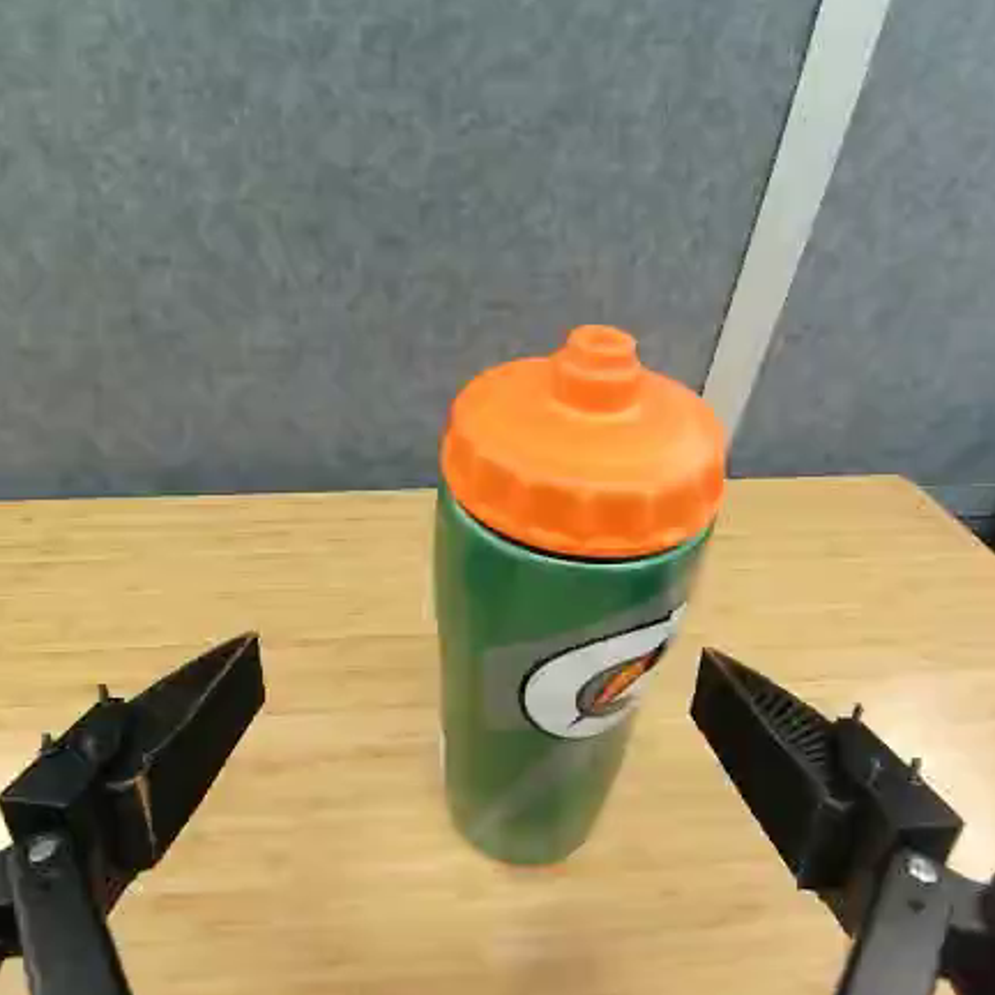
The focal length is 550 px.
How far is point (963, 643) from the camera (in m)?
0.34
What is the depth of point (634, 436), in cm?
11.9
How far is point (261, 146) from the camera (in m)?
0.32
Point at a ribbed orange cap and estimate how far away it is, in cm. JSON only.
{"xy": [581, 452], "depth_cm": 11.6}
